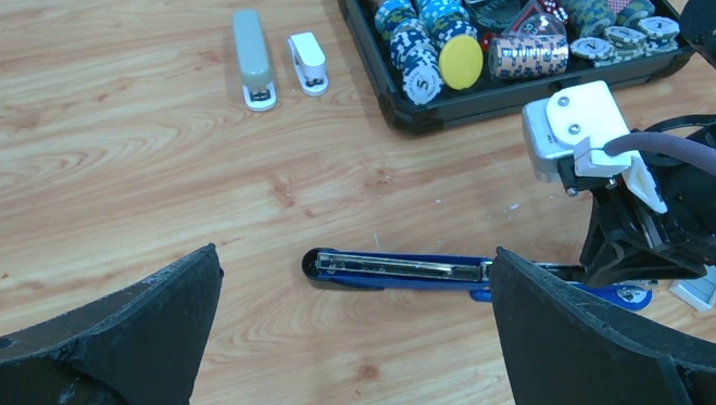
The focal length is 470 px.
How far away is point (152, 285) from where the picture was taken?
0.349 ft

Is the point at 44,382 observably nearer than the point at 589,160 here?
Yes

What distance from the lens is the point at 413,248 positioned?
401 millimetres

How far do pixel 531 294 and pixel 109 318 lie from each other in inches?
3.65

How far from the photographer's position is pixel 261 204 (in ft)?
1.354

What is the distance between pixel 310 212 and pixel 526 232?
191 mm

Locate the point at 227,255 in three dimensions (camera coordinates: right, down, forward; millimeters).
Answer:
(-108, 44, 390)

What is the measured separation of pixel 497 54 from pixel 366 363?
30.1 cm

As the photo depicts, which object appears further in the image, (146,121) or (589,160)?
(146,121)

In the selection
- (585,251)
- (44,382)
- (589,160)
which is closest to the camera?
(44,382)

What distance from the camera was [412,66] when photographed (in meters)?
0.432

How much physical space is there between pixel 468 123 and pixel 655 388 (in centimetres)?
40.5

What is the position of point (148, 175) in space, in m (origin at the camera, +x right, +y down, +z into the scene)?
(-0.188, -0.024, 0.420)

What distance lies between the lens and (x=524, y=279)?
0.392 feet

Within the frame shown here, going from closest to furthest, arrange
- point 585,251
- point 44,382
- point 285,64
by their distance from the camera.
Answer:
point 44,382
point 585,251
point 285,64

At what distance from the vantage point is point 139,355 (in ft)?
0.304

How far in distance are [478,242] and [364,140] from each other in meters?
0.142

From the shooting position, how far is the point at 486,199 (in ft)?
1.402

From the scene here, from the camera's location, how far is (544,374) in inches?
4.18

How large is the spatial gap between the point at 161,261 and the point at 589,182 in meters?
0.320

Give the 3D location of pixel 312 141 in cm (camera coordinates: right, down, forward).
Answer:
(-4.3, -5.8, 44.6)

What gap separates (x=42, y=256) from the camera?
38.1 centimetres

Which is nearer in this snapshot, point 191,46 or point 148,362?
point 148,362
